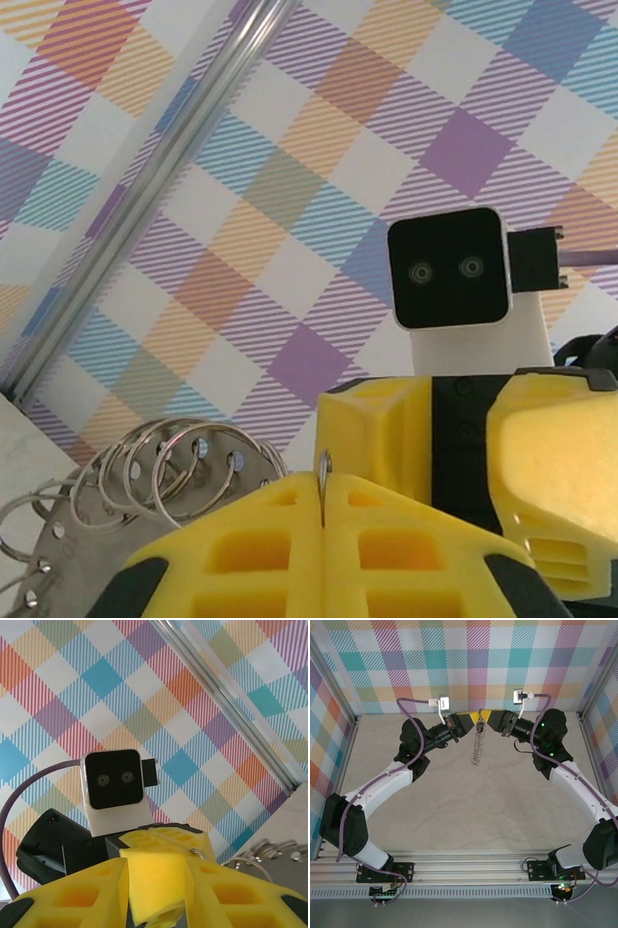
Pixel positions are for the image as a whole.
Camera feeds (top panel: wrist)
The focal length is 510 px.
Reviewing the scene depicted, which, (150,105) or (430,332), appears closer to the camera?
(430,332)

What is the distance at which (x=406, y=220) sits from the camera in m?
0.182

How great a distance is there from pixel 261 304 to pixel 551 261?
0.562 m

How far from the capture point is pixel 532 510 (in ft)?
0.289

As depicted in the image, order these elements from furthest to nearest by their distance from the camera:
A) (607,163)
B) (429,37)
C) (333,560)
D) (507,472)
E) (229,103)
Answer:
1. (229,103)
2. (429,37)
3. (607,163)
4. (507,472)
5. (333,560)

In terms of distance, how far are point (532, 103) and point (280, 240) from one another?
36.9 centimetres

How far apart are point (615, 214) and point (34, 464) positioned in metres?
0.795

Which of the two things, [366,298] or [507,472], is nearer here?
[507,472]

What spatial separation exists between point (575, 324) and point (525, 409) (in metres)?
0.612

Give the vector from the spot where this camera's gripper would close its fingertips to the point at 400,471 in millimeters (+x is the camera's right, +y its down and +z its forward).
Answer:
(18, 1, 19)

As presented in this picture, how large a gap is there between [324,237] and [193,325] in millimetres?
229

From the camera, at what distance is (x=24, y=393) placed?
2.533 feet

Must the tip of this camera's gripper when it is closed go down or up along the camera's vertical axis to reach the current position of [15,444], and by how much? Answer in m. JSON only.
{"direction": "down", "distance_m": 0.140}

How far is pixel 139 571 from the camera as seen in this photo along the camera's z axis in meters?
0.062

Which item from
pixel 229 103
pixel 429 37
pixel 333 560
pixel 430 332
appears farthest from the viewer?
pixel 229 103

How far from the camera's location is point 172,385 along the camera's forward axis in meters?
0.744

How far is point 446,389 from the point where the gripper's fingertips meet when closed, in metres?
0.090

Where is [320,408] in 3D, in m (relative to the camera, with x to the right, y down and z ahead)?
(0.003, 0.025, 0.125)

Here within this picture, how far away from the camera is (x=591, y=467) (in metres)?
0.093

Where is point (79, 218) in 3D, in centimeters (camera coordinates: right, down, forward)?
(-30.5, -12.1, 67.5)

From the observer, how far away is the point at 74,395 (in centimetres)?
77.7

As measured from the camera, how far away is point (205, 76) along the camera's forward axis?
27.35 inches

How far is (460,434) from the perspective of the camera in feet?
0.541

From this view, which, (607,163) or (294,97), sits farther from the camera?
(294,97)

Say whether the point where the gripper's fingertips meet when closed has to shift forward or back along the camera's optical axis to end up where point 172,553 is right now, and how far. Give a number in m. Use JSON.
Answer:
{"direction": "back", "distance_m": 0.027}

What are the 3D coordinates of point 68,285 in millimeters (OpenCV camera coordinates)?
(-349, -35, 739)

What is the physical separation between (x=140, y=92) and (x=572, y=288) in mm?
590
